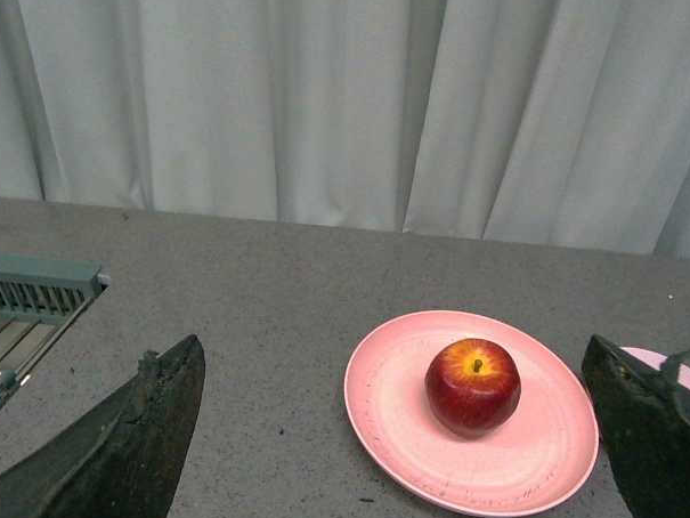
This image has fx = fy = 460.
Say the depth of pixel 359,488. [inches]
14.3 inches or so.
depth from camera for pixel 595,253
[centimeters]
Its depth is about 71.2 centimeters.
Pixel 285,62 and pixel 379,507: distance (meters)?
Estimated: 0.544 meters.
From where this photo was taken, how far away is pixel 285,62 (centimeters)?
Roughly 61.9 centimeters.
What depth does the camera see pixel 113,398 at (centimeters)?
About 7.6 centimeters.
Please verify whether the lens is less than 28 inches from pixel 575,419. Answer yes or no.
Yes.
